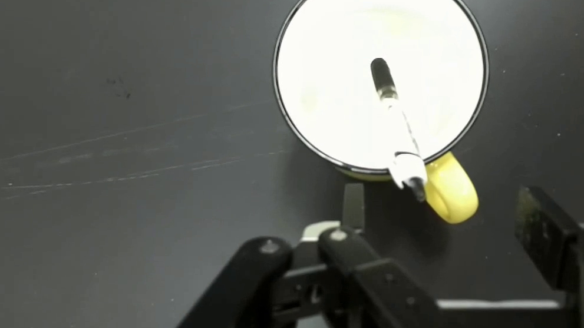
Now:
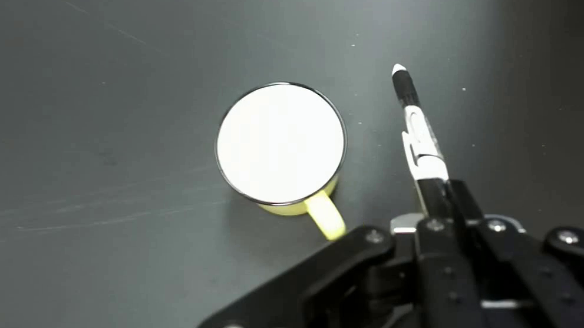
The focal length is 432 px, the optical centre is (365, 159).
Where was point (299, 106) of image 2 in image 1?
[410, 8]
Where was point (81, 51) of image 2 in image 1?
out of view
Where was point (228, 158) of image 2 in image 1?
[297, 91]
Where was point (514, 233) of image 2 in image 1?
on the gripper
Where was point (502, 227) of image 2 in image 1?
on the gripper
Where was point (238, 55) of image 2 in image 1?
out of view
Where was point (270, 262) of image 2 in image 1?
hidden
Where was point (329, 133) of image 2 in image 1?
[459, 53]
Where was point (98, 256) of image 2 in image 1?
[114, 224]
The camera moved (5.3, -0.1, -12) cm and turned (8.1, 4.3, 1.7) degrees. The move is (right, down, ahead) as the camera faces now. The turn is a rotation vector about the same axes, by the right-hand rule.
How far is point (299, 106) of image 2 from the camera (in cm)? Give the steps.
Match in image 1: (410, 8)
Lens distortion: small
With the camera's turn undone = (410, 8) rotated by (-8.1, -4.3, -1.7) degrees = (373, 74)
Disparity in x = 373 - 299 = 74 px
Pixels from centre = 373 - 365 = 8 px
Depth = (focal length · move right - pixels from centre · move ahead) / disparity = (432 · 5.3 - 8 · (-12)) / 74 = (2289.6 - (-96)) / 74 = 2385.6 / 74 = 32.2 cm
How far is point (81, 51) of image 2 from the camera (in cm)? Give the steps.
Match in image 1: out of view, so can't triangulate
Depth by eye ≈ 41.3 cm
